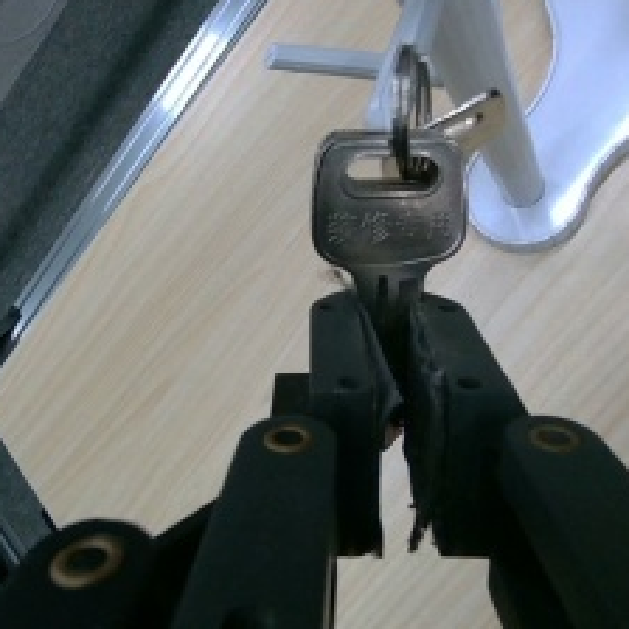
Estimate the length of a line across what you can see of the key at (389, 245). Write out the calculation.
True span: about 3.9 cm
Edge pixels: (386, 134), (393, 336)
Span in the image = sqrt((393 - 386)^2 + (336 - 134)^2) = 202 px
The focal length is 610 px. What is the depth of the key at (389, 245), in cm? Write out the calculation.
Depth = focal length * true span / span in the image = 610 * 3.9 / 202 = 11.8 cm
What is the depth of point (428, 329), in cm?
10.0
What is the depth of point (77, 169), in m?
1.445
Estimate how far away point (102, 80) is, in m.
1.454
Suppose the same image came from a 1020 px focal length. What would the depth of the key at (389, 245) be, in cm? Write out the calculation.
Depth = focal length * true span / span in the image = 1020 * 3.9 / 202 = 19.7 cm
